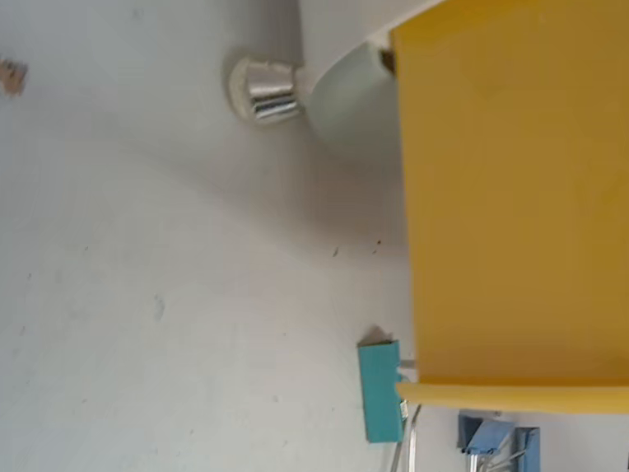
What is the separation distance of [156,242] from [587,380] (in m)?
0.162

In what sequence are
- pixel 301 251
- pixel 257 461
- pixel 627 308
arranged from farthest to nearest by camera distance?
pixel 301 251, pixel 257 461, pixel 627 308

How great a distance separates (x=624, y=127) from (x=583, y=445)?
0.549 metres

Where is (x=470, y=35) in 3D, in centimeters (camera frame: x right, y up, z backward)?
(4.3, 4.9, -15.5)

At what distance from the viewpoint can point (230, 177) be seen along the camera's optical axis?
252mm

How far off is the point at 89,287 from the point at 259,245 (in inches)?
3.10

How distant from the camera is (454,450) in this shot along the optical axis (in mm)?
362

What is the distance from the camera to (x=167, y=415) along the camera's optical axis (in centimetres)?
21.6

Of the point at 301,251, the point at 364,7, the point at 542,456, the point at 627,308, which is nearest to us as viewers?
the point at 627,308

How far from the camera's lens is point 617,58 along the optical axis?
128 millimetres

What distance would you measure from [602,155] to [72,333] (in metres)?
0.171

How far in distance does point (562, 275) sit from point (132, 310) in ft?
0.497

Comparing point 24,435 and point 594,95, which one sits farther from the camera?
point 24,435

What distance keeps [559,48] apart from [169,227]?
152 mm

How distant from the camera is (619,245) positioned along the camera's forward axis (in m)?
0.124

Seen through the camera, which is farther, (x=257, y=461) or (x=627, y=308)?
(x=257, y=461)

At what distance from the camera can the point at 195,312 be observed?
23.1 cm

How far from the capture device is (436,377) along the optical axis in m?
0.157

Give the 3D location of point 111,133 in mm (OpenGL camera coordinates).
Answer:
(-69, 31, -217)

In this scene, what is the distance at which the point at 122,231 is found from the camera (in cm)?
21.4

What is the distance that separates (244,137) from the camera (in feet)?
0.854

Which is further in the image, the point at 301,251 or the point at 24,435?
the point at 301,251

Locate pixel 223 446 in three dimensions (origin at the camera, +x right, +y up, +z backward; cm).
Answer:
(-3.8, -8.5, -23.2)
